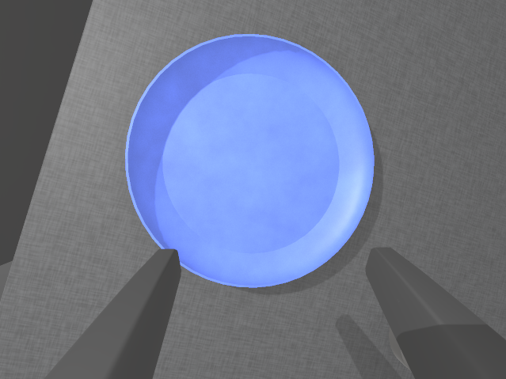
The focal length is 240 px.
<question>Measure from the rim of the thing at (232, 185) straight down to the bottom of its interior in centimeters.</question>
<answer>Approximately 2.2 cm</answer>
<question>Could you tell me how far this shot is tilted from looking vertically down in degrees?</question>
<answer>Approximately 10°</answer>
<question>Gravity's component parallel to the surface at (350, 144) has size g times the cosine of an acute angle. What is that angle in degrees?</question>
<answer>Approximately 57°</answer>
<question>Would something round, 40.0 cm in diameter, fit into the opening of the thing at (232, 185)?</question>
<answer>No</answer>
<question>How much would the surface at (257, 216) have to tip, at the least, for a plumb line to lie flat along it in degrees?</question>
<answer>Approximately 90°</answer>
